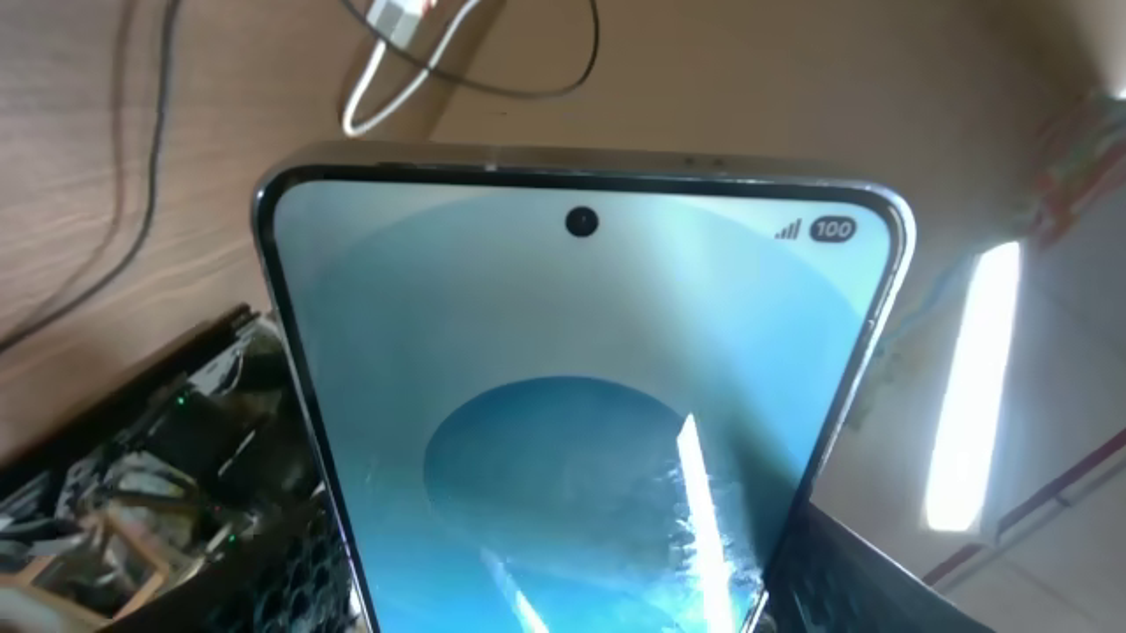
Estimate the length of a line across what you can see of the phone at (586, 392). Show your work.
True size ≈ 7.2 cm
Opposite edges: (299, 386), (850, 398)
Size in the image = sqrt((850 - 299)^2 + (398 - 386)^2) = 551 px
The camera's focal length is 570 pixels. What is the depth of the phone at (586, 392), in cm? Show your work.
Distance from the camera = focal length * true size / size in the image = 570 * 7.2 / 551 = 7.4 cm
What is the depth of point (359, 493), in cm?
8.4
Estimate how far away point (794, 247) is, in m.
0.064
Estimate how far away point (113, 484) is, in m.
0.438
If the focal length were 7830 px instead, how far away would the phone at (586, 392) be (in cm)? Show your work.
Distance from the camera = focal length * true size / size in the image = 7830 * 7.2 / 551 = 102.3 cm
